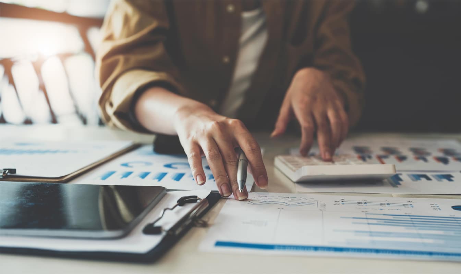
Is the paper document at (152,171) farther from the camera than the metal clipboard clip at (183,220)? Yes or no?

yes

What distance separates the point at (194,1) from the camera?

882 millimeters

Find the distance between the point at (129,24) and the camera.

799 millimeters

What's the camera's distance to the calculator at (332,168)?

543 millimeters

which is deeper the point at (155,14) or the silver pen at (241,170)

the point at (155,14)

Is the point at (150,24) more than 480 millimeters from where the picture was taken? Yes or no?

yes

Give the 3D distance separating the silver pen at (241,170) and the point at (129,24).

425 millimeters

